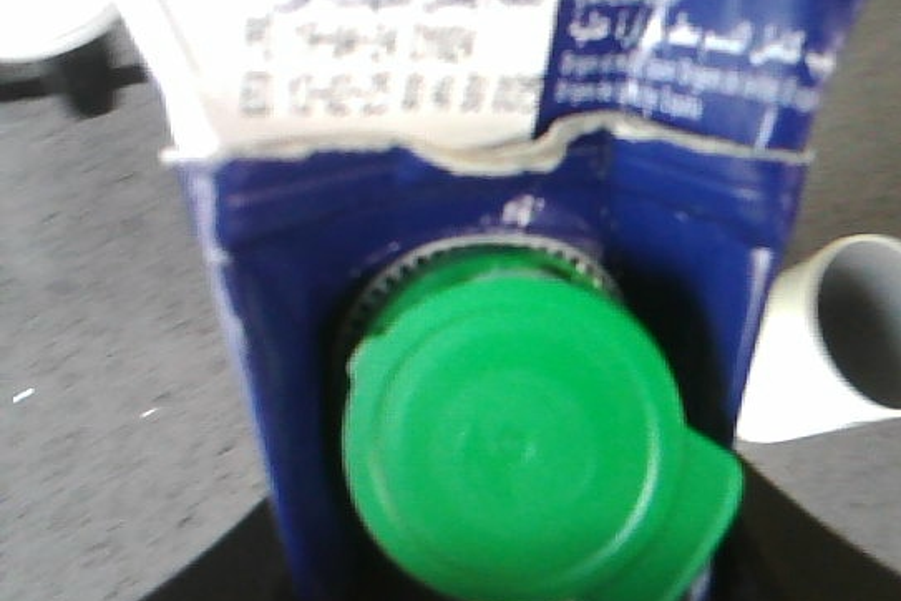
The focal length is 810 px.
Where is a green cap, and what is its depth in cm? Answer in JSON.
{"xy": [528, 469], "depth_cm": 6.8}
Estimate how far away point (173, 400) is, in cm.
34.9
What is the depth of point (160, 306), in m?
0.360
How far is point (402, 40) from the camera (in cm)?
7.0
